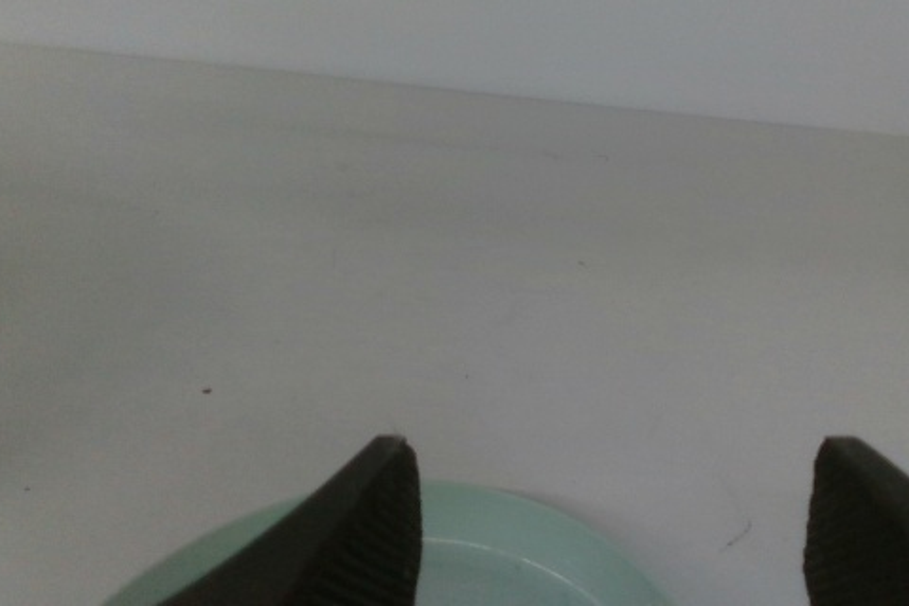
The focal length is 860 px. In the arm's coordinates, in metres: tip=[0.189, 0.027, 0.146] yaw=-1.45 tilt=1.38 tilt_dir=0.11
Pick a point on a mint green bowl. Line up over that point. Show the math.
Mint green bowl: pixel (444, 559)
Spot straight below the gripper: below the picture
Gap right in the picture ≈ -0.041 m
Gap up in the picture ≈ 0.104 m
Picture right, in the arm's axes = (cos(yaw), sin(yaw)) = (cos(-1.45), sin(-1.45)) = (0.121, -0.993)
Picture up, in the arm's axes = (-sin(yaw), cos(yaw)) = (0.993, 0.121)
Move = gap right * picture right + gap up * picture up = -0.041 * (0.121, -0.993) + 0.104 * (0.993, 0.121) = (0.098, 0.053) m
Target = tip + move = (0.189, 0.027) + (0.098, 0.053) = (0.287, 0.080) m
Distance to move = sqrt(0.098^2 + 0.053^2) = 0.111 m
Lined up before moving (within 0.02 m)? 0.111 >= 0.02, so no
